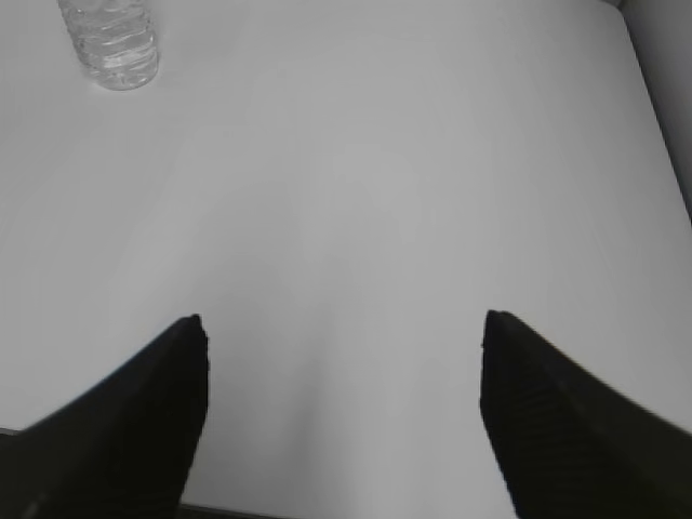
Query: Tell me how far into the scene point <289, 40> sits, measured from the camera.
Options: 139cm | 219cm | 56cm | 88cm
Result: 56cm
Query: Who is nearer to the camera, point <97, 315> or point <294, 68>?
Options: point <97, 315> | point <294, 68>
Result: point <97, 315>
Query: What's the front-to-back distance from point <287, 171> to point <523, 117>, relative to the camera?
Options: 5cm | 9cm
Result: 9cm
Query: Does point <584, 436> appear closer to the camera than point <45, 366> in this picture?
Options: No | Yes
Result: Yes
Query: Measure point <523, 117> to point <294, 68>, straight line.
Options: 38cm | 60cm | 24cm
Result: 24cm
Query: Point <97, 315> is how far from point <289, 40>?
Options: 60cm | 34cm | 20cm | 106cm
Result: 34cm
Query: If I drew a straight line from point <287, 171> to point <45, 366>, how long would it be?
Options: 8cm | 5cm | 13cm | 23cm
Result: 23cm
